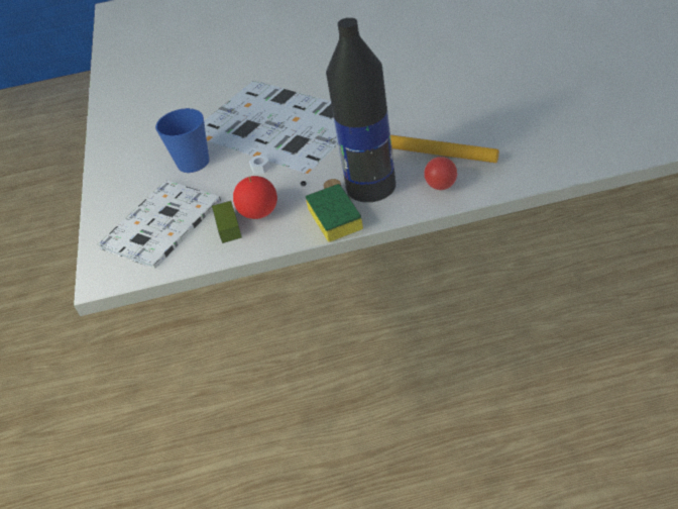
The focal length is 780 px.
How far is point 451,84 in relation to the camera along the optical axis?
1554mm

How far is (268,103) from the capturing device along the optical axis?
1.593 m

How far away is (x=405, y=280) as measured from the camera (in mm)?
2245

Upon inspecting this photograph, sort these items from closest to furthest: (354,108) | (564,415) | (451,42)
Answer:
(354,108)
(451,42)
(564,415)

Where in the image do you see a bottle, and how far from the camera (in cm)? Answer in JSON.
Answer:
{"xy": [360, 116], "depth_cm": 120.8}

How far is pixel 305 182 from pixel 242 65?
0.464 metres

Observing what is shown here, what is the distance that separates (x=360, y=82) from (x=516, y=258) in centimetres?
121.0

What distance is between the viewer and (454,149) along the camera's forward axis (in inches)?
53.79

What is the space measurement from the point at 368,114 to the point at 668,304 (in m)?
1.230

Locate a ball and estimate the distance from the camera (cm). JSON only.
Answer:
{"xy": [440, 173], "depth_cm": 128.7}

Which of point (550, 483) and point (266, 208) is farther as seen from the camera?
point (550, 483)

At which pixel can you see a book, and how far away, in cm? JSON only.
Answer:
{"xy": [159, 223], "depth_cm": 135.0}

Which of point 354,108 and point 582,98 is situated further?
point 582,98

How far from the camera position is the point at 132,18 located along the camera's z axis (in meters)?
1.952

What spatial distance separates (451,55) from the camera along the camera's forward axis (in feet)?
5.357

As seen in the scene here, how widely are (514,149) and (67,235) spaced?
5.654ft

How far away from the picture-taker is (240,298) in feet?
7.503

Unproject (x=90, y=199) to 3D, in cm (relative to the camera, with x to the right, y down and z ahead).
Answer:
(-45.3, -10.0, 144.4)

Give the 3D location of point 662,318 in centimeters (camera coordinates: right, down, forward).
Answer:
(84.9, 16.8, 201.4)

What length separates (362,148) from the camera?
4.104 feet
